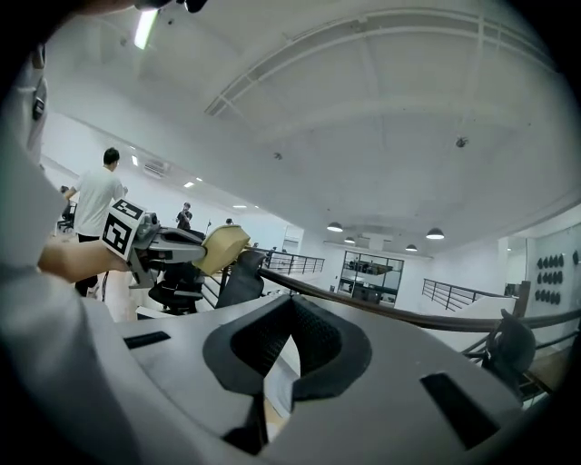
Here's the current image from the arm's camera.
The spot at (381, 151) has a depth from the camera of 249 centimeters.
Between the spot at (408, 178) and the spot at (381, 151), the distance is 117 centimeters.
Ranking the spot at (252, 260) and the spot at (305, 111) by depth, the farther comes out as the spot at (305, 111).
